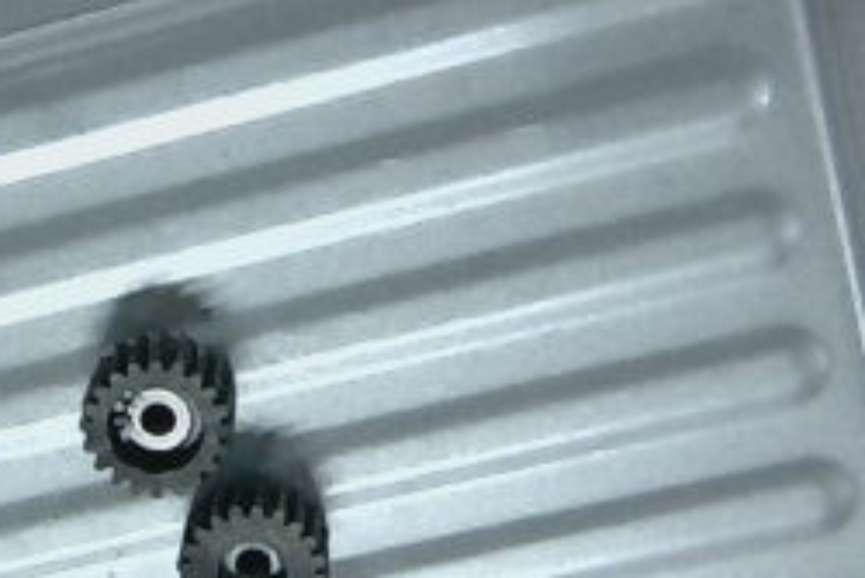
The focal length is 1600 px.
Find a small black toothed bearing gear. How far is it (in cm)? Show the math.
Position in the image: (164, 389)
Endpoints: (159, 333), (159, 489)
Size in pixels = 489 - 333 = 156 px
Physical size ≈ 2.2 cm
Distance = focal length * physical size / size in pixels = 1600 * 2.2 / 156 = 22.6 cm
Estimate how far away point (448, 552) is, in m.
0.233
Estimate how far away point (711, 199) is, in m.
0.221
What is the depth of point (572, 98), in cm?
21.9
